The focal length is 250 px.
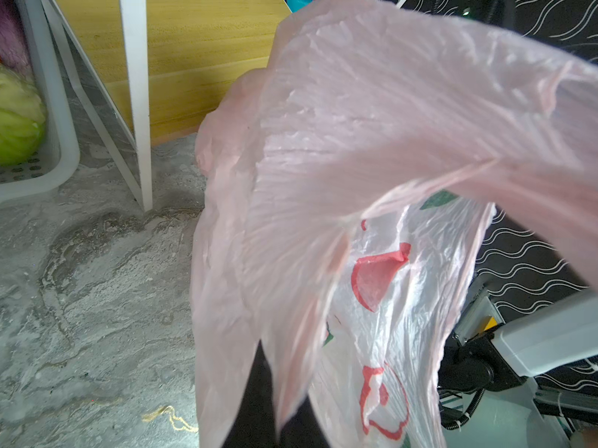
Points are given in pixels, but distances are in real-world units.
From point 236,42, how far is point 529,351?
0.538 metres

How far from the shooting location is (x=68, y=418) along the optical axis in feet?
0.805

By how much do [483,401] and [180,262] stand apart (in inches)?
25.21

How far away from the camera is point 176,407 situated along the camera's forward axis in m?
0.295

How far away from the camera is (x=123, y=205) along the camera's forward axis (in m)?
0.321

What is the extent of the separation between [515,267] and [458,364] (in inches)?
12.69

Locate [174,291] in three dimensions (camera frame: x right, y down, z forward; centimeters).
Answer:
(-16.7, 8.3, 32.6)

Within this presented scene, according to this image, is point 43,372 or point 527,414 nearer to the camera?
point 43,372

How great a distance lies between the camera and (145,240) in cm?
32.4

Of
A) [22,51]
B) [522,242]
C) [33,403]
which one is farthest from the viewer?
[522,242]

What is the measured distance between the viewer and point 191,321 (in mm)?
326

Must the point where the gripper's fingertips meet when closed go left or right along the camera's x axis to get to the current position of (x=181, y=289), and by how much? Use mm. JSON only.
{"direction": "left", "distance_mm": 152}

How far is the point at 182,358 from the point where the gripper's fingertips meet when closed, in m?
0.278

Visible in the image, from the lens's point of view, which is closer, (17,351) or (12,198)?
(12,198)

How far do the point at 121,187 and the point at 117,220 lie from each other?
0.045m

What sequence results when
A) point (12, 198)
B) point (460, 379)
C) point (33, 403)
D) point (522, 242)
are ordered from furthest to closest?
point (522, 242)
point (460, 379)
point (33, 403)
point (12, 198)

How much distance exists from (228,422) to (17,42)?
1.430 ft

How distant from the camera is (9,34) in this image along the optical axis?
0.829 ft

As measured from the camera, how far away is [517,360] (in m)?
0.385

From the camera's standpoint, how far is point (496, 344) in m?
0.399

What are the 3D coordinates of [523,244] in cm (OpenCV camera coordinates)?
(49.0, 4.1, 59.9)

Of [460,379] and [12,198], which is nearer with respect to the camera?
[12,198]

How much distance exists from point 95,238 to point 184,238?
0.106 meters

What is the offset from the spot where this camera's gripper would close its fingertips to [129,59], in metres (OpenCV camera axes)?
(-0.086, -0.132, 0.032)

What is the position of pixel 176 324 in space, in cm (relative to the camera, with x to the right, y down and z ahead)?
(-15.9, 12.1, 31.7)

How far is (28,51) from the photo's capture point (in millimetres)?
264

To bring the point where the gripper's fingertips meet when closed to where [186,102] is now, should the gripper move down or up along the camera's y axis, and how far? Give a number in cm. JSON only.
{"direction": "up", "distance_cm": 15.9}
